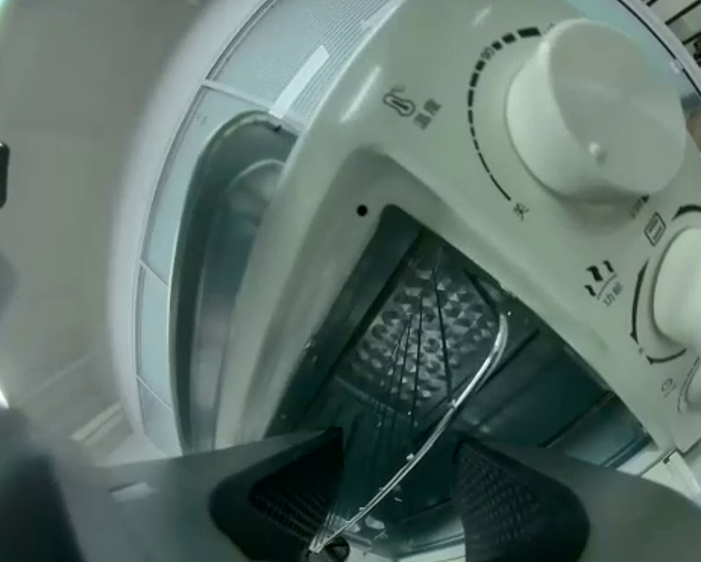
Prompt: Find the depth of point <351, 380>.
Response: About 0.374 m.

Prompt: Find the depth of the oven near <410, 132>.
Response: About 0.047 m.

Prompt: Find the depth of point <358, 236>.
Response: About 0.066 m.

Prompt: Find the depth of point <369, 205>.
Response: About 0.058 m.

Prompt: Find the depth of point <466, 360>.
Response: About 0.296 m.

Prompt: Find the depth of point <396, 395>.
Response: About 0.357 m.

